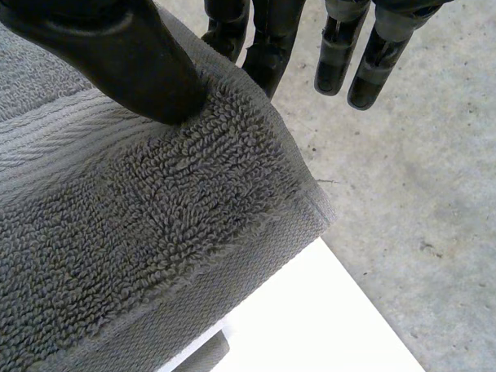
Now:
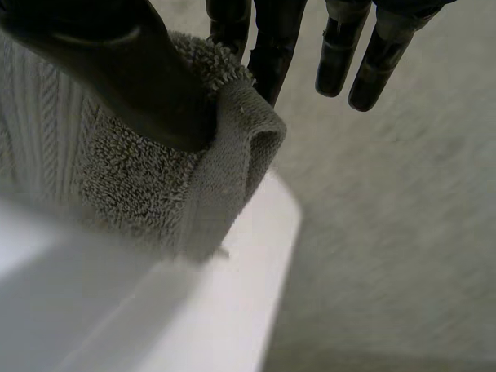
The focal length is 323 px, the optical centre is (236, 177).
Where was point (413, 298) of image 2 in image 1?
out of view
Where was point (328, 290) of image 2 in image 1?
out of view
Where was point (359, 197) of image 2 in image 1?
out of view
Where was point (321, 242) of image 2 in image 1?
out of view
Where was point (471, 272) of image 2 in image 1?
out of view
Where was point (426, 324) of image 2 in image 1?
out of view
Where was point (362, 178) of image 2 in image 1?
out of view
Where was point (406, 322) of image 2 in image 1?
out of view
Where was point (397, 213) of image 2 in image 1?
out of view
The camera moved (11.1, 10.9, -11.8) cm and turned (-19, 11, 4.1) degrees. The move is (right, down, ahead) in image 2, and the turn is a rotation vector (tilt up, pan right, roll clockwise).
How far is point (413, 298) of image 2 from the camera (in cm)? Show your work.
In image 1: out of view, so can't triangulate
Estimated depth ≈ 61.6 cm
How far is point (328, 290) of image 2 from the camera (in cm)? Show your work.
In image 1: out of view, so can't triangulate
Estimated depth ≈ 66.5 cm
